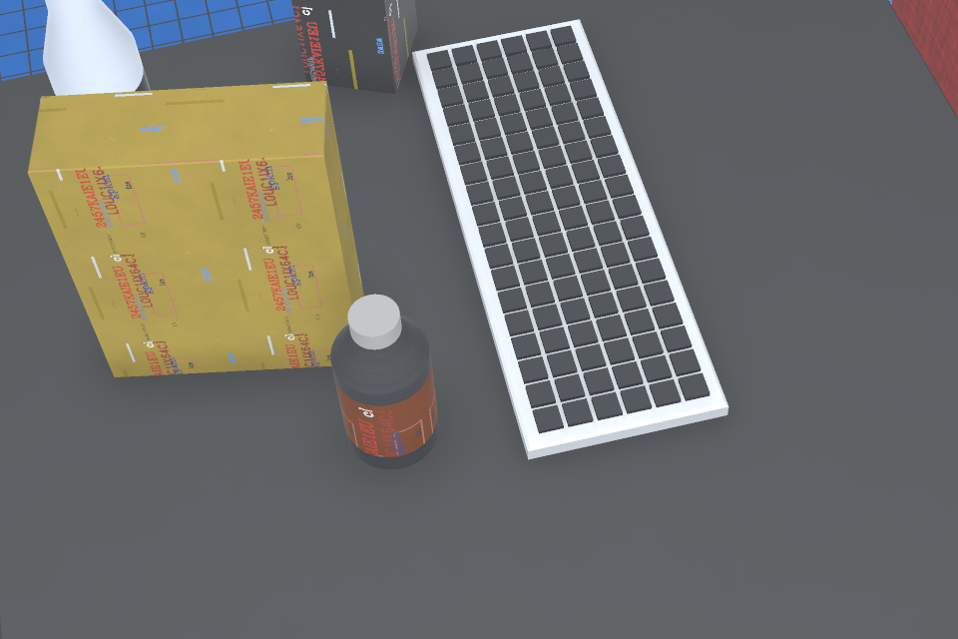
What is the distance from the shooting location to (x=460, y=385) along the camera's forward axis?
101.8 centimetres

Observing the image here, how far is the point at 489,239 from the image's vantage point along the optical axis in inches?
41.95

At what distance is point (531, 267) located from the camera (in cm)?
105.0

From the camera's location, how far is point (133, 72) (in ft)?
3.333

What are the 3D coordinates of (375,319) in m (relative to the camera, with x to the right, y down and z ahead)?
(-0.059, 0.000, 0.898)

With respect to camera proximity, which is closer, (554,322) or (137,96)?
(137,96)

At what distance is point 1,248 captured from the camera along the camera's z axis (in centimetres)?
110.2

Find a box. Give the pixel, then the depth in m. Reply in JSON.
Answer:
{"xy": [202, 224], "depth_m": 0.907}

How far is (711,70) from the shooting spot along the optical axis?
1171 mm

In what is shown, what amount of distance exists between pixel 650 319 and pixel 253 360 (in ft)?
0.850

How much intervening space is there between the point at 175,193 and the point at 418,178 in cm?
27.2

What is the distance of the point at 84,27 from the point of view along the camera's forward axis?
97.7cm

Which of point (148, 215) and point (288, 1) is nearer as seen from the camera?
point (148, 215)

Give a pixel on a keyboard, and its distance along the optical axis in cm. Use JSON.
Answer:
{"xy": [564, 243], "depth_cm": 106.1}

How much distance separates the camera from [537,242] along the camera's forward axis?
106.6 centimetres

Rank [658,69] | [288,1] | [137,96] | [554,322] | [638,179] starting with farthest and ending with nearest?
[288,1]
[658,69]
[638,179]
[554,322]
[137,96]

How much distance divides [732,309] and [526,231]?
148mm

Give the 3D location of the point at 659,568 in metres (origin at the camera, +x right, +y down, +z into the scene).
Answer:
(0.107, 0.148, 0.937)

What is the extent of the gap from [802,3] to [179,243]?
0.549m
